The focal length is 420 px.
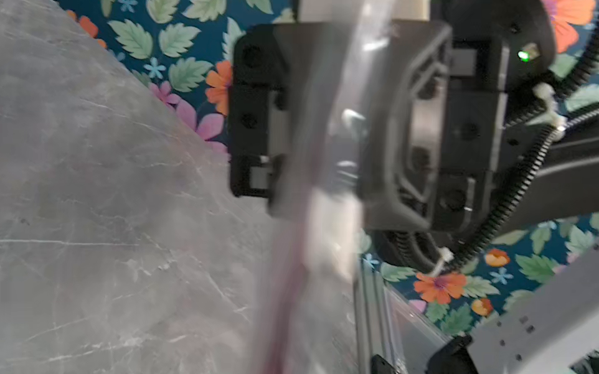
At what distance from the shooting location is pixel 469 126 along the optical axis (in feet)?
0.534

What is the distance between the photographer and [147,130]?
55.6cm

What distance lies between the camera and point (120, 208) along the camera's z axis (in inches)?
16.81

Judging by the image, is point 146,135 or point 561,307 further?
point 146,135

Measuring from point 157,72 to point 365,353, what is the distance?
20.98 inches

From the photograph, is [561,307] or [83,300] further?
[561,307]

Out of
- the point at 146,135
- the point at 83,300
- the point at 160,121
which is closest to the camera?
the point at 83,300

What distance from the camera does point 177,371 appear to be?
0.357m

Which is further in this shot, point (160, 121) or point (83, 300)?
point (160, 121)

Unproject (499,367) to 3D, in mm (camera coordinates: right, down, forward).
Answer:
(187, 161, 424)

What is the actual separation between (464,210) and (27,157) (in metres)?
0.388

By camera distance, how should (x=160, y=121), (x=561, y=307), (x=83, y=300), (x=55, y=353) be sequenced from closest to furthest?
1. (x=55, y=353)
2. (x=83, y=300)
3. (x=561, y=307)
4. (x=160, y=121)

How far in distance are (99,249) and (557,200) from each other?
362mm

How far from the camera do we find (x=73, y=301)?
32.3 cm

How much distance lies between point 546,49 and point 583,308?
25.7cm

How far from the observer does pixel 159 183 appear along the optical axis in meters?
0.504

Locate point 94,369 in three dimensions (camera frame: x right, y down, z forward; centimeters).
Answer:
(-15.6, 12.9, 30.2)

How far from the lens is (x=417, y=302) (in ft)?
2.854

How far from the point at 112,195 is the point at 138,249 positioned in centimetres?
6.8

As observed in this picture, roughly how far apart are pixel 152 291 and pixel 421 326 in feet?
1.942

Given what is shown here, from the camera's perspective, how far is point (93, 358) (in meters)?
0.307

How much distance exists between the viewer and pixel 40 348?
0.281m

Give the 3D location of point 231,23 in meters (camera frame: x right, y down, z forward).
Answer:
(-0.112, -0.244, 0.652)
